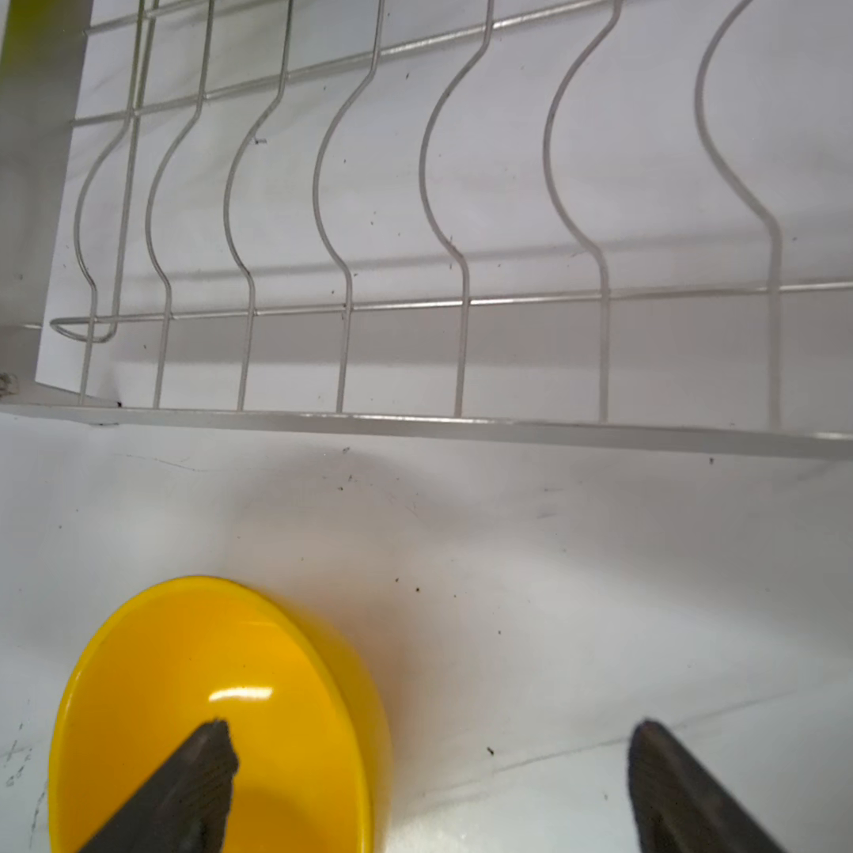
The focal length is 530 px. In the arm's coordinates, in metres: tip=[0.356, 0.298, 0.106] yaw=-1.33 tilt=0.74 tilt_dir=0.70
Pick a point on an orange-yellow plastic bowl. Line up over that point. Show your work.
Orange-yellow plastic bowl: at (202, 650)
Going straight down, the gripper lands at: (517, 662)
Gap right in the picture ≈ -0.107 m
Gap up in the picture ≈ 0.001 m
Picture right, in the arm's axes = (cos(yaw), sin(yaw)) = (cos(-1.33), sin(-1.33)) = (0.238, -0.971)
Picture up, in the arm's axes = (-sin(yaw), cos(yaw)) = (0.971, 0.238)
Move = gap right · picture right + gap up · picture up = -0.107 · (0.238, -0.971) + 0.001 · (0.971, 0.238) = (-0.024, 0.104) m
Target = tip + move = (0.356, 0.298) + (-0.024, 0.104) = (0.332, 0.402) m
Distance to move = √((-0.024)² + 0.104²) = 0.107 m
Lined up already (within 0.02 m)? 0.107 ≥ 0.02, so no
